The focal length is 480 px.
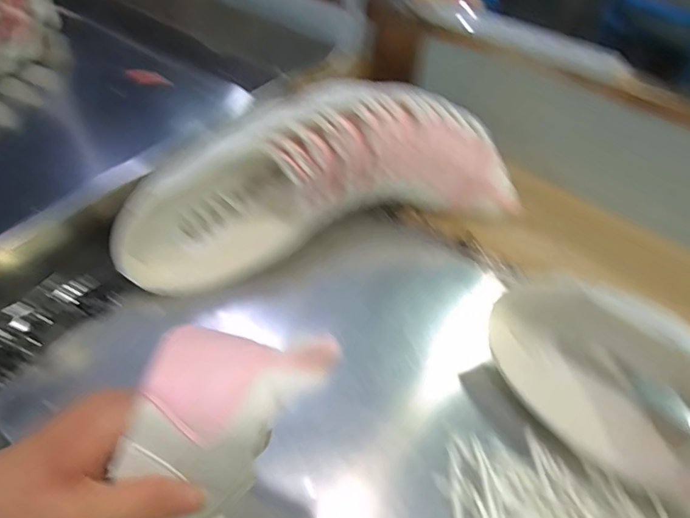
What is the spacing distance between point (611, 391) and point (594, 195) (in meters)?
0.416

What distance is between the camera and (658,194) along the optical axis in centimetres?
75.1

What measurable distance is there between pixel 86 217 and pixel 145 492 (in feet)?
1.247

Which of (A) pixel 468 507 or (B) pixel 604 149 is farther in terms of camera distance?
(B) pixel 604 149

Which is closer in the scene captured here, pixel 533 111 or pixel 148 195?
pixel 148 195

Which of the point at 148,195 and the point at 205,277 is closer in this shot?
the point at 148,195

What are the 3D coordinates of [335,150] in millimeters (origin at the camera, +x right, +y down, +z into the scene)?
(-12, -134, 594)

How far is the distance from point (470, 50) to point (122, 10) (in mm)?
1134

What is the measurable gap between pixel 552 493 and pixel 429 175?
0.383m

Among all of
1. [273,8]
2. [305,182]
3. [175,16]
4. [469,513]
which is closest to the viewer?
[469,513]

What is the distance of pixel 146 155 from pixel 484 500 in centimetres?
50.7

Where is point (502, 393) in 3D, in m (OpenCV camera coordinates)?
(0.163, 0.139, 0.496)

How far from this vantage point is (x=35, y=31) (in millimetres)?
867

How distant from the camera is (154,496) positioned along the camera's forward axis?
23.1cm

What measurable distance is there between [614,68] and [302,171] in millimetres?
514

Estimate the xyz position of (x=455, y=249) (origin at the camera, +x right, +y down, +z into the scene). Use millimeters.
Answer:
(153, -13, 662)

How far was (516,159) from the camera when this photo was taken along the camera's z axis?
2.667ft

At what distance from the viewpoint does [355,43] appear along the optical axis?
77.3 centimetres

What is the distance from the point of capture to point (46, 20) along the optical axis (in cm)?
92.9

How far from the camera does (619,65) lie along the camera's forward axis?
720mm

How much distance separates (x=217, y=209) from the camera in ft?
1.956

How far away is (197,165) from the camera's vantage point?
0.559 meters

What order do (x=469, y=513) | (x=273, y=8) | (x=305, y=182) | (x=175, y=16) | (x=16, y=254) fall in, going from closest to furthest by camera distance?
(x=469, y=513) < (x=16, y=254) < (x=305, y=182) < (x=175, y=16) < (x=273, y=8)
